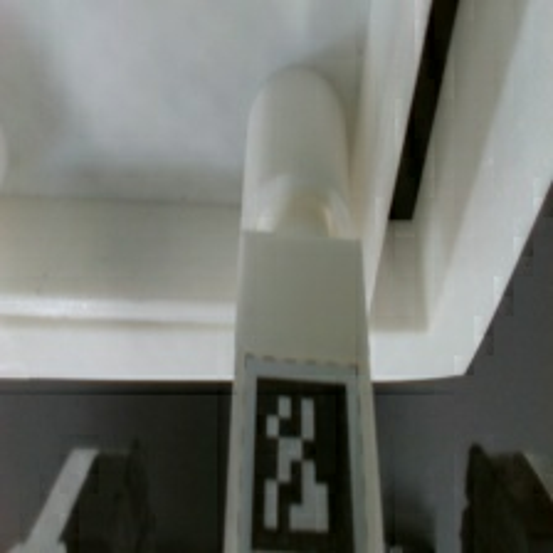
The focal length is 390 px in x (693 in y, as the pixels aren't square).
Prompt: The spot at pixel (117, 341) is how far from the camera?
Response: 14.2 centimeters

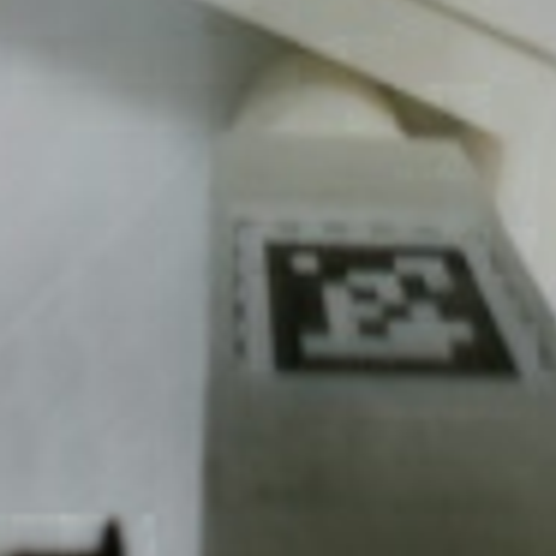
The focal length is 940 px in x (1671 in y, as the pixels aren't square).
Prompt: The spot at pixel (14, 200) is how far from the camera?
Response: 14.6 centimeters

